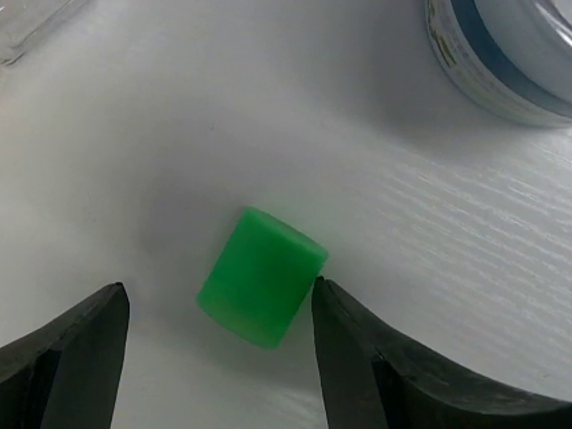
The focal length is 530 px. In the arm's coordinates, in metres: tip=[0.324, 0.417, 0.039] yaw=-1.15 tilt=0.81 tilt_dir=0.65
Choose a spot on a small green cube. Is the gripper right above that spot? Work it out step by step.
Small green cube: at (262, 275)
Going straight down, the gripper lands at: (222, 291)
Gap right in the picture ≈ 0.012 m
Gap up in the picture ≈ 0.005 m
Picture right, in the arm's axes = (cos(yaw), sin(yaw)) = (cos(-1.15), sin(-1.15)) = (0.408, -0.913)
Picture up, in the arm's axes = (-sin(yaw), cos(yaw)) = (0.913, 0.408)
Move = gap right × picture right + gap up × picture up = 0.012 × (0.408, -0.913) + 0.005 × (0.913, 0.408) = (0.009, -0.009) m
Target = tip + move = (0.324, 0.417) + (0.009, -0.009) = (0.333, 0.408) m
Length of the move = √(0.009² + (-0.009)²) = 0.013 m
Lined up (within 0.02 m)? 0.013 < 0.02, so yes
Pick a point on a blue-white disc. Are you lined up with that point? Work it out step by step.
Blue-white disc: at (560, 6)
Going straight down, the gripper lands at: (222, 291)
Gap right in the picture ≈ 0.065 m
Gap up in the picture ≈ 0.054 m
Picture right, in the arm's axes = (cos(yaw), sin(yaw)) = (cos(-1.15), sin(-1.15)) = (0.408, -0.913)
Picture up, in the arm's axes = (-sin(yaw), cos(yaw)) = (0.913, 0.408)
Move = gap right × picture right + gap up × picture up = 0.065 × (0.408, -0.913) + 0.054 × (0.913, 0.408) = (0.076, -0.037) m
Target = tip + move = (0.324, 0.417) + (0.076, -0.037) = (0.400, 0.380) m
Length of the move = √(0.076² + (-0.037)²) = 0.085 m
Lined up (within 0.02 m)? 0.085 ≥ 0.02, so no
